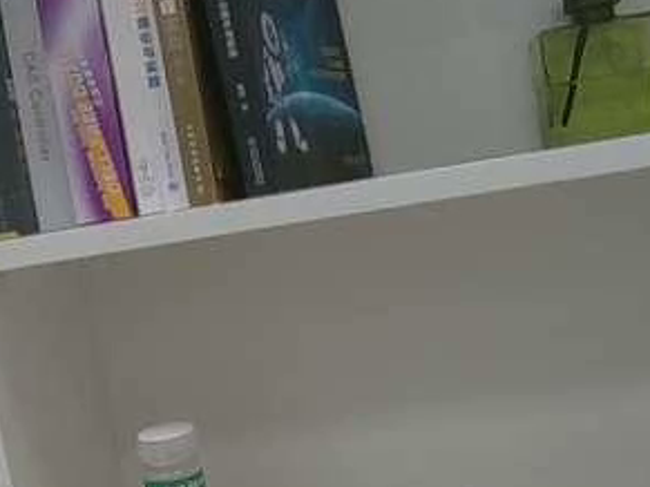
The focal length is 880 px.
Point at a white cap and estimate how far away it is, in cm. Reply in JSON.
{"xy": [168, 445], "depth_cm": 57.6}
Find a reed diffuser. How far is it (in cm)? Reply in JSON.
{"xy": [604, 70], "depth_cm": 67.1}
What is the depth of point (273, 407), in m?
0.784
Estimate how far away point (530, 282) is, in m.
0.737
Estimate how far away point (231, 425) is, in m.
0.793
